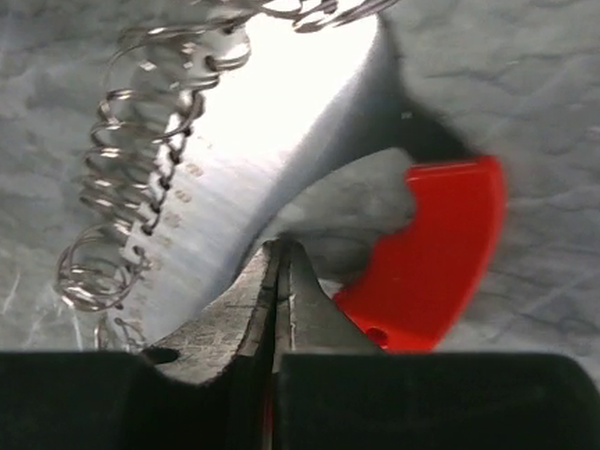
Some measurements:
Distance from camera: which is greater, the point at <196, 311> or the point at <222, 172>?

the point at <196, 311>

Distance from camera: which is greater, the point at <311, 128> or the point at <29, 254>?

the point at <29, 254>

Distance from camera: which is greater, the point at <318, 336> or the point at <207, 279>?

the point at <207, 279>

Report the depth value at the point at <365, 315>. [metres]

0.147 metres

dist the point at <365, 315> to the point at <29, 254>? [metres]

0.124 metres

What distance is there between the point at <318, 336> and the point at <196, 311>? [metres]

0.105 metres

